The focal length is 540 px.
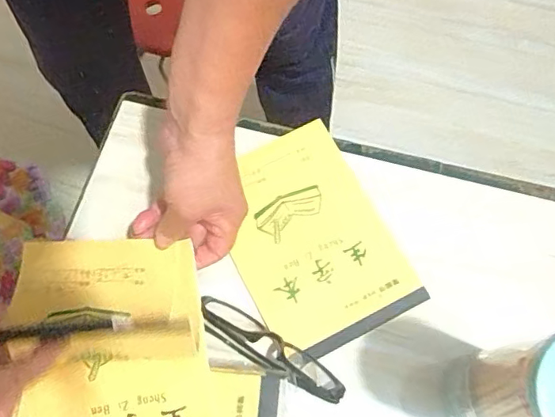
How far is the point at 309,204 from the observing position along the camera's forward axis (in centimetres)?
46.7

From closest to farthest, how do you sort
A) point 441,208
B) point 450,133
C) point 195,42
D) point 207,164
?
point 195,42, point 207,164, point 441,208, point 450,133

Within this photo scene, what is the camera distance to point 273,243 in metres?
0.458

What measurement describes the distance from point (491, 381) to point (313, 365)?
0.137 metres

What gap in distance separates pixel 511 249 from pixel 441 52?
84.8 cm

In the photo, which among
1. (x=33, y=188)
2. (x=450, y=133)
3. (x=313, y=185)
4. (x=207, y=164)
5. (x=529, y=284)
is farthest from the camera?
(x=450, y=133)

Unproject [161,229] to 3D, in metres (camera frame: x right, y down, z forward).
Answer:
(-0.091, 0.017, 0.421)

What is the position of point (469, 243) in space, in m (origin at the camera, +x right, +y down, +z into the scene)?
(0.204, 0.037, 0.565)

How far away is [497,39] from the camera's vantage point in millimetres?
1253

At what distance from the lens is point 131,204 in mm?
479

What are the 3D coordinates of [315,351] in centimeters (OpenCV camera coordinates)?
(3.1, 11.5, 42.9)

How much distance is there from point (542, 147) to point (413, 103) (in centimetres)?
28.2

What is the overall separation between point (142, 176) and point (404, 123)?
0.808 m

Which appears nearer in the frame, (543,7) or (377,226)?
(377,226)

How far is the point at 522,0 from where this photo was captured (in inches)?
49.23

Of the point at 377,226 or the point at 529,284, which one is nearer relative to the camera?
the point at 377,226

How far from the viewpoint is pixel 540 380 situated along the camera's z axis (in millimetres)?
243

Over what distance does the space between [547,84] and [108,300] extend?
1.097 m

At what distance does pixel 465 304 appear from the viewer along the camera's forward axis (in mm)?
574

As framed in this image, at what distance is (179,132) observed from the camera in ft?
1.214

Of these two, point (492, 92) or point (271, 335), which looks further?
point (492, 92)

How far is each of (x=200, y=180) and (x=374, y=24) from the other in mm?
1033

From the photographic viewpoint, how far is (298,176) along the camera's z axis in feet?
1.569
